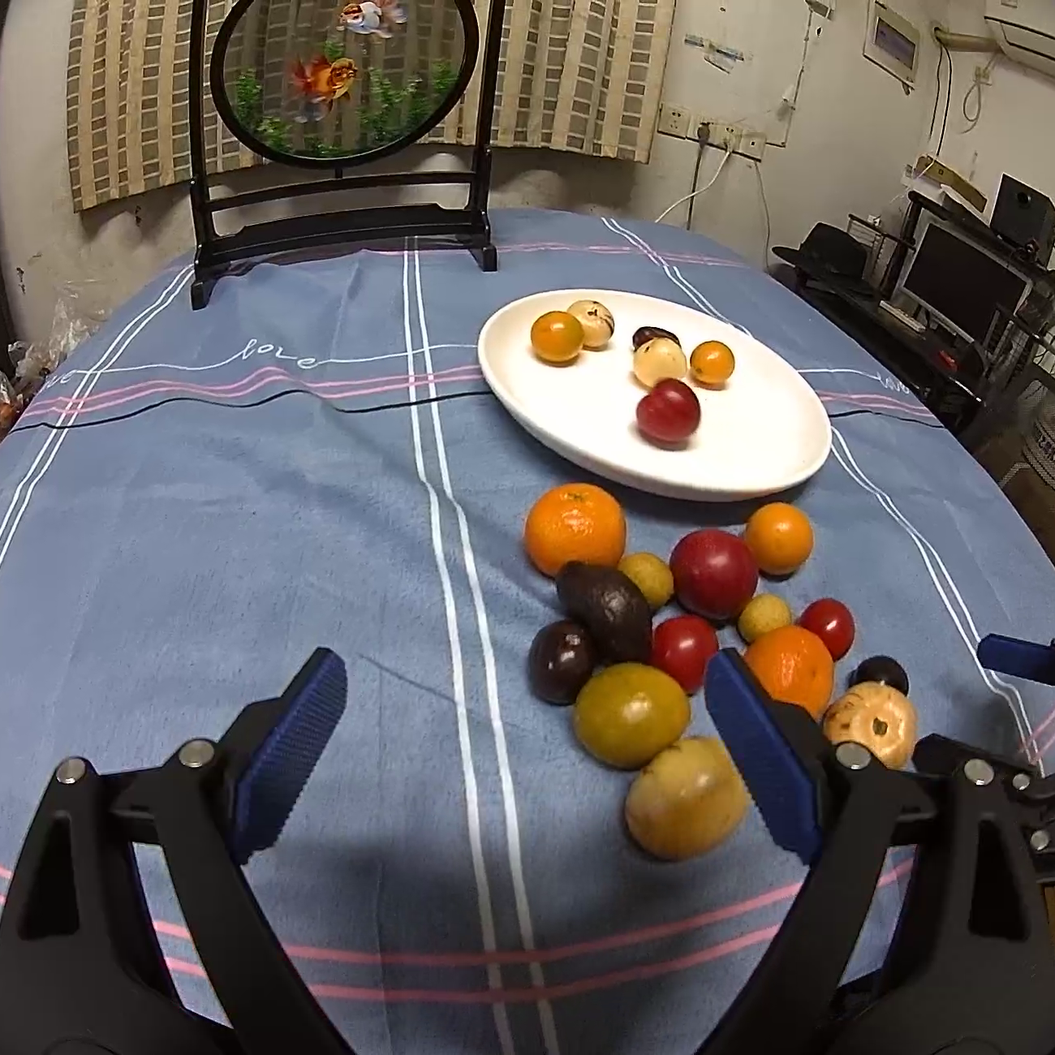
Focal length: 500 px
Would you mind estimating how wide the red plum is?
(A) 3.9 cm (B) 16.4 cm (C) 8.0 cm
A
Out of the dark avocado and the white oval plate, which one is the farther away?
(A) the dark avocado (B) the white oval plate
B
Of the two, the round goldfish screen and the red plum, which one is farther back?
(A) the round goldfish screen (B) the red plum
A
